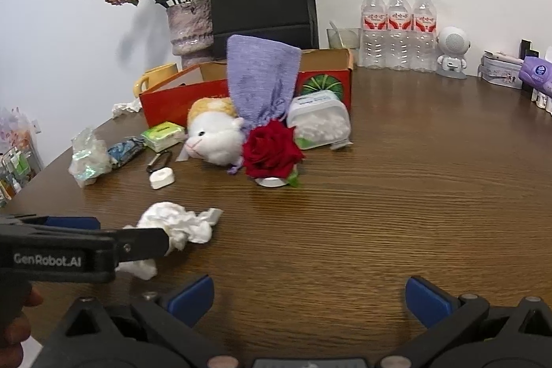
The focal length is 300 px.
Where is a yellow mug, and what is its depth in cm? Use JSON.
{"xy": [157, 74], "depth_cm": 61.9}
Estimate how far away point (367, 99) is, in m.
0.467
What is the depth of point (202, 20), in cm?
62.5
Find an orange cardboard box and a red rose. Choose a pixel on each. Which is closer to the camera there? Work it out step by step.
Orange cardboard box: pixel (317, 73), depth ~ 35.2 cm
Red rose: pixel (271, 153), depth ~ 25.2 cm
Comparison: 25.2 < 35.2
Closer: red rose
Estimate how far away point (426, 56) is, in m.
0.645
